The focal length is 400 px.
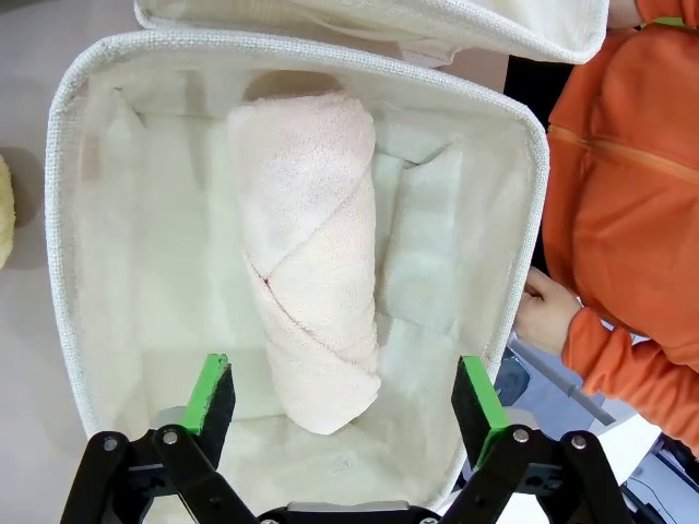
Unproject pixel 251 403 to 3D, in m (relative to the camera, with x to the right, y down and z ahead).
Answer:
(-0.080, 0.108, 0.302)

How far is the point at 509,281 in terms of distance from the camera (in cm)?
20.9

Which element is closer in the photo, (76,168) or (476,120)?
(76,168)

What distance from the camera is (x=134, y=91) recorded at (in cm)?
15.0

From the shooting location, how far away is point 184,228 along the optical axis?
237mm

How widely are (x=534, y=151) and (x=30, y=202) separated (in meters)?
0.29

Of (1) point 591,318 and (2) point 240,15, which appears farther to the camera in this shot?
(1) point 591,318

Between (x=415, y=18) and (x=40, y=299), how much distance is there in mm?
276

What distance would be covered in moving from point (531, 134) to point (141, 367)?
0.28 metres

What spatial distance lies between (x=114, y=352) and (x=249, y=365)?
0.12 metres

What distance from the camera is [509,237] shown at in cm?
20.7

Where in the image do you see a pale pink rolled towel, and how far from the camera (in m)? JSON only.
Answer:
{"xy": [307, 296], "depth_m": 0.207}

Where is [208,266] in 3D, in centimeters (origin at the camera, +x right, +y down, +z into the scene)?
(-9.4, -0.2, 25.2)

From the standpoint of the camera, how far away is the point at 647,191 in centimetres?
29.5

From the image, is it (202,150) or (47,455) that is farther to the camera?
(47,455)

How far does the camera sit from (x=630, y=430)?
799mm

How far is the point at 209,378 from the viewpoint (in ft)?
0.40

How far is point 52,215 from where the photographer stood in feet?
0.35
